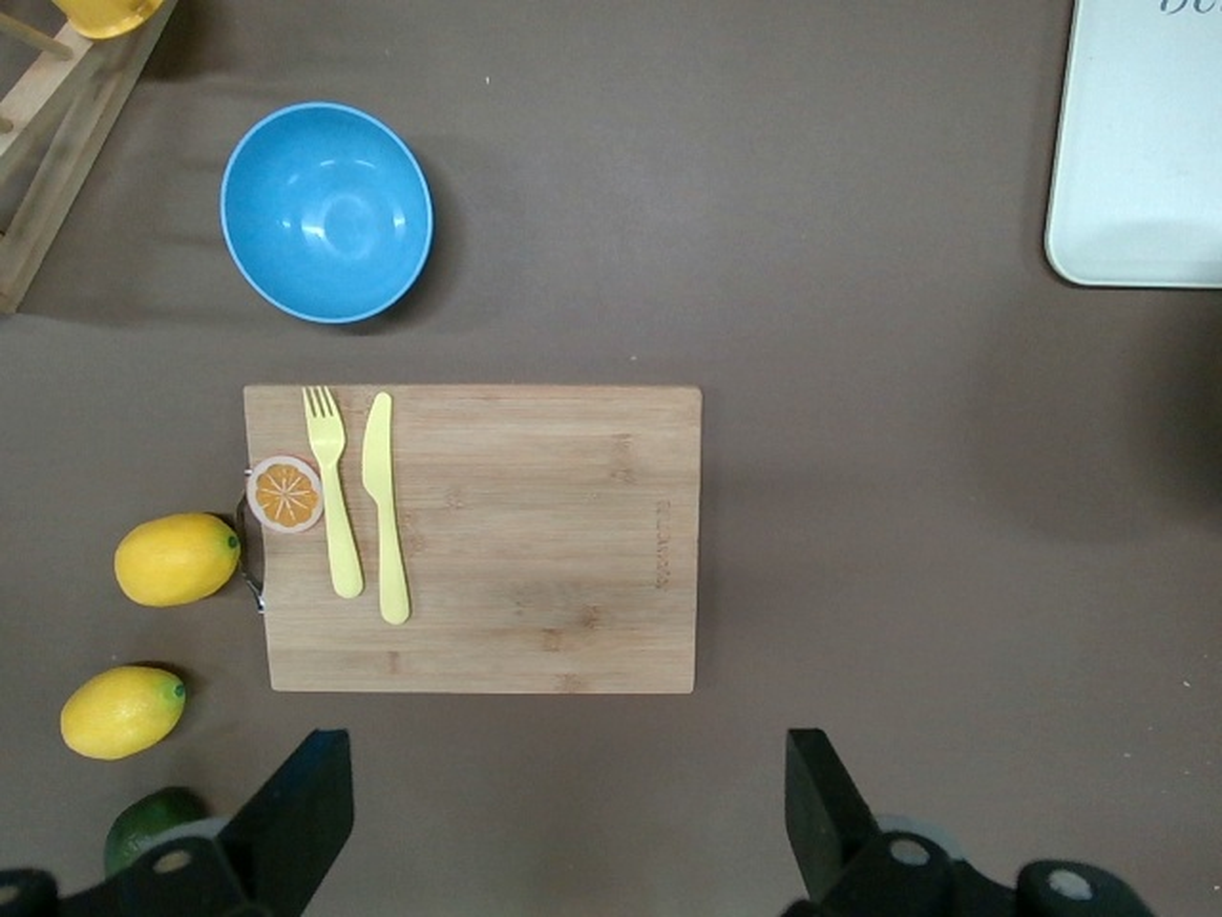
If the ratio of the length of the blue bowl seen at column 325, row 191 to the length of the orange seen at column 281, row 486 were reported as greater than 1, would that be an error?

no

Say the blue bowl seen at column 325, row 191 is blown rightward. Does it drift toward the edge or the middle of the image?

the middle

